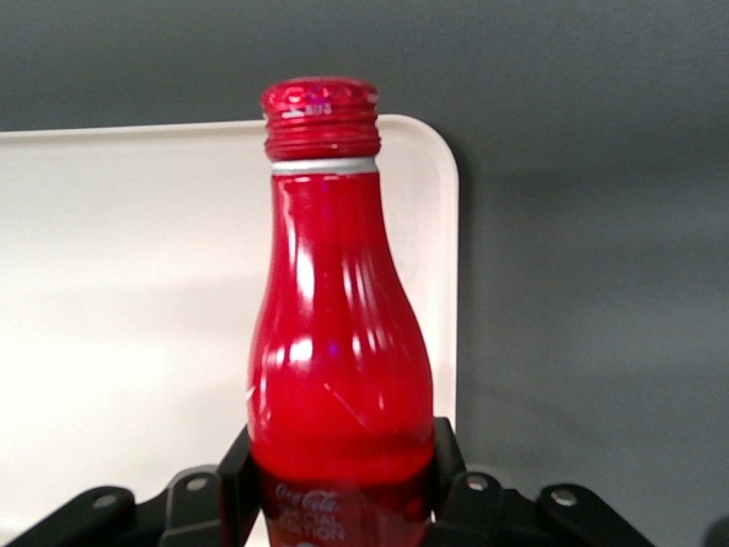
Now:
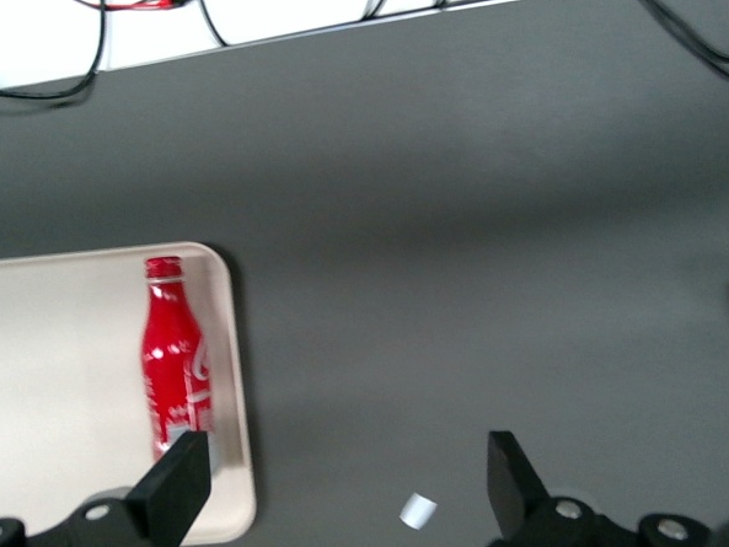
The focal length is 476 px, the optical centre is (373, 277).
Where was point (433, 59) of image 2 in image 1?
out of view
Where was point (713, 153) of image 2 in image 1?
out of view
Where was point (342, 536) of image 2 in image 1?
out of view
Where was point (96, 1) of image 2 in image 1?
out of view
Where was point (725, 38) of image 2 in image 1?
out of view
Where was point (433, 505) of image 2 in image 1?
out of view
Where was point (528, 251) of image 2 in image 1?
out of view
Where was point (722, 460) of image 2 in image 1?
out of view
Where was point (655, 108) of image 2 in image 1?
out of view
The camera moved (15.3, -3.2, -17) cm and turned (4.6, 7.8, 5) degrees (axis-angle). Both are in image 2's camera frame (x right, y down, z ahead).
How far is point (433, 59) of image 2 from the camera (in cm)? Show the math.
In image 1: out of view, so can't triangulate
Estimated depth ~ 41.1 cm
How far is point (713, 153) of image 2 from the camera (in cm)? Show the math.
In image 1: out of view, so can't triangulate
Estimated depth ~ 41.2 cm
